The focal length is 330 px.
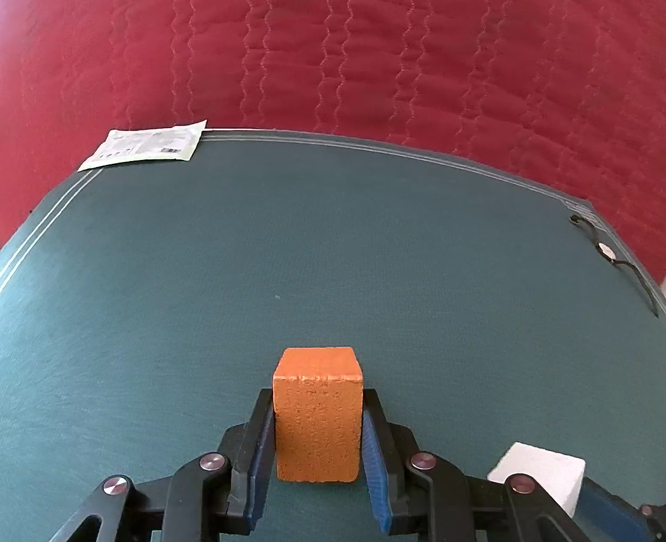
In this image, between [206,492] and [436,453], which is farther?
[436,453]

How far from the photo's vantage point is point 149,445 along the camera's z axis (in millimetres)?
109

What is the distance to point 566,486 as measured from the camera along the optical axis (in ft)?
0.294

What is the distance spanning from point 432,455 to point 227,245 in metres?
0.180

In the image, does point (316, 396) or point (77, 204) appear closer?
point (316, 396)

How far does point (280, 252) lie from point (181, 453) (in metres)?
0.137

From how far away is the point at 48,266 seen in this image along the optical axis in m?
0.175

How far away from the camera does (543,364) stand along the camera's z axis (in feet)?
0.571

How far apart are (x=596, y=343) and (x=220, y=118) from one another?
0.479 metres

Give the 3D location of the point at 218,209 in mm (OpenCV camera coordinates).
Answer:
(-88, -49, 244)

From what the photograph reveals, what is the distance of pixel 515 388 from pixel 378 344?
0.084 metres

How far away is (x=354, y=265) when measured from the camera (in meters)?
0.215

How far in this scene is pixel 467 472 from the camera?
120 millimetres

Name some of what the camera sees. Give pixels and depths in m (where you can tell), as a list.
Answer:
- orange block (317,418): 0.099 m
- white block (543,470)
- paper packet (144,146): 0.317 m
- red quilt (373,41): 0.345 m
- green mat (158,284): 0.178 m

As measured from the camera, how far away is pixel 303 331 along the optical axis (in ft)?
0.554

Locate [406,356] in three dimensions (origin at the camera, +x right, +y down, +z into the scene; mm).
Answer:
(39, 44, 166)

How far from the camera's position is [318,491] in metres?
0.109

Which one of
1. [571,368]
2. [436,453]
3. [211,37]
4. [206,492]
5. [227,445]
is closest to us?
[206,492]
